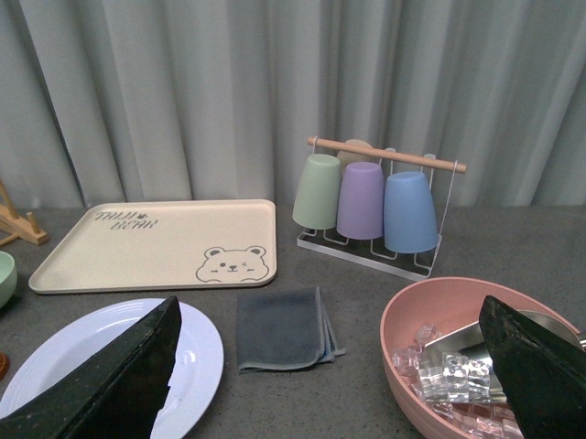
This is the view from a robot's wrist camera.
<question>Estimate how far the spot at (159, 241) lies from the spot at (189, 300) in the physical scene. I need it in millimetres.</question>
<answer>Estimated: 178 mm.</answer>
<question>If I'm looking through this camera, how far away is the spot at (571, 303) (millimetres)?</question>
<answer>It's 536 mm away.</answer>
<question>From the camera, how far is the spot at (189, 300) (millimetres)?</question>
<answer>Close to 540 mm.</answer>
<question>Is the spot at (530, 367) out past 30 mm from the camera?</question>
<answer>Yes</answer>
<question>Is the distance from the camera to the spot at (153, 199) greater than the distance to the spot at (427, 39)?</question>
<answer>Yes</answer>
<question>What depth does the camera see the spot at (380, 97) at (millimetres)?</question>
<answer>697 mm.</answer>
<question>Looking at this photo, what's the depth of the spot at (159, 241) (millimetres)?</question>
<answer>Somewhere near 669 mm.</answer>
